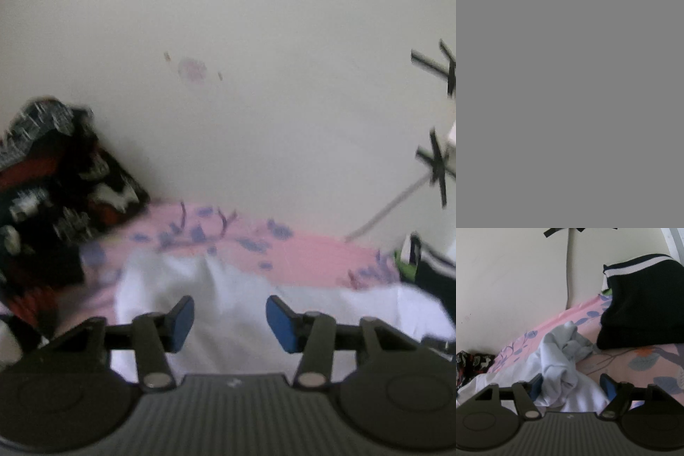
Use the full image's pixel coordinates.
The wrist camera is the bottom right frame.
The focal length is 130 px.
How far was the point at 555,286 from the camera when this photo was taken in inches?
13.65

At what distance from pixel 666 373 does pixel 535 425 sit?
5.47 inches

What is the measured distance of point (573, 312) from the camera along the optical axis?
37.8 centimetres

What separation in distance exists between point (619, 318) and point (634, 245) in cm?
27.4

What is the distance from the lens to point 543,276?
0.33 m

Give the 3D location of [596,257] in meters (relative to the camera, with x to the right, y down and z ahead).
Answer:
(0.071, -0.229, 0.295)

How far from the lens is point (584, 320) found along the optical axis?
321 mm

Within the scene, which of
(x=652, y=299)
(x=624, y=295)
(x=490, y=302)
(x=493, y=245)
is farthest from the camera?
(x=490, y=302)

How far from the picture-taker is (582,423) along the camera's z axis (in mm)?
49

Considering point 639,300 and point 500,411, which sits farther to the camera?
point 639,300

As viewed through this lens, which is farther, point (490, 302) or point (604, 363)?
point (490, 302)

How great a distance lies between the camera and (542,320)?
0.41m

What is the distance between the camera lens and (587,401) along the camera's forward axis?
12.3cm

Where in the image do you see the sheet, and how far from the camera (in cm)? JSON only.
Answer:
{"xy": [646, 368], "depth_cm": 13.5}

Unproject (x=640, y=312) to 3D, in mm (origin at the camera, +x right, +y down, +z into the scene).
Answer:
(104, -45, 170)

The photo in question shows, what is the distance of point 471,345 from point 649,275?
0.67 metres

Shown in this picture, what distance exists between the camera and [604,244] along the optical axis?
27.0cm

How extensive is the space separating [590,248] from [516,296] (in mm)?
258
